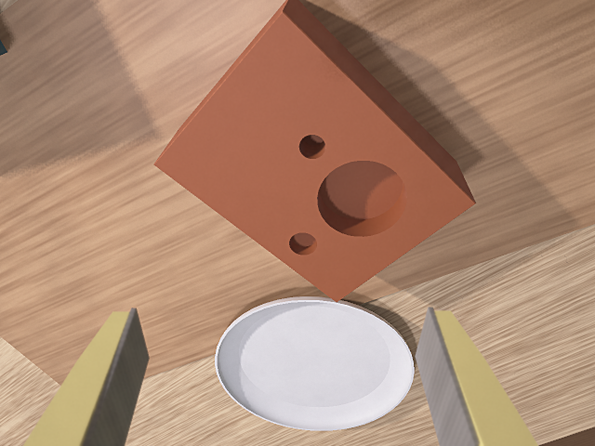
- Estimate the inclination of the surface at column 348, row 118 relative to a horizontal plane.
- About 0 degrees
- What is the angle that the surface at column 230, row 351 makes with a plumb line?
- About 68 degrees
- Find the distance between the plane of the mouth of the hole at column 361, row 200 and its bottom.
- About 1.9 cm
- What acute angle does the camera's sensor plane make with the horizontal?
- About 34 degrees
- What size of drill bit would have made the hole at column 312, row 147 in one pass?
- About 1.4 cm
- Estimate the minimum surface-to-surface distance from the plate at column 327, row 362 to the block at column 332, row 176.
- About 3.4 cm
